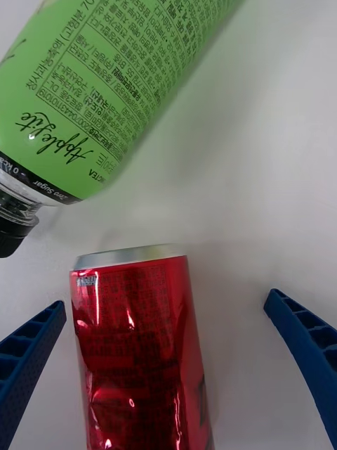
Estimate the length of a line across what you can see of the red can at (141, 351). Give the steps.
Real size ≈ 5.0 cm
Opposite edges: (80, 359), (199, 345)
Size in pixels = sqrt((199 - 80)^2 + (359 - 345)^2) = 120 px
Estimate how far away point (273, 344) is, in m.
0.14
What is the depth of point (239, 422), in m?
0.14
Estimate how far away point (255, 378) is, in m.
0.14
